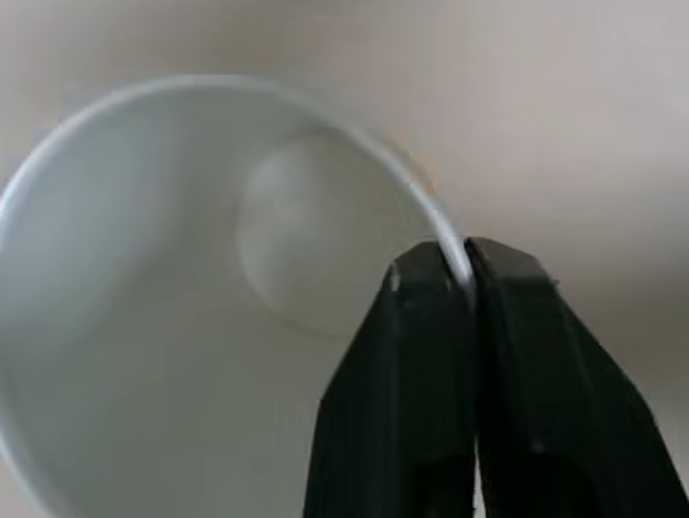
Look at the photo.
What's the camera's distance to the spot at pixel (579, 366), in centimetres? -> 7
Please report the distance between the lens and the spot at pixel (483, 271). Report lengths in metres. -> 0.08
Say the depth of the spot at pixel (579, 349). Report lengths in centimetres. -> 7
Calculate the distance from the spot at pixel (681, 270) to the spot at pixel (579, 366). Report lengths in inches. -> 5
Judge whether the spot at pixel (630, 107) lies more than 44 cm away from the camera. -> Nope.
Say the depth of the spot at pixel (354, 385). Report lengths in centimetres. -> 7
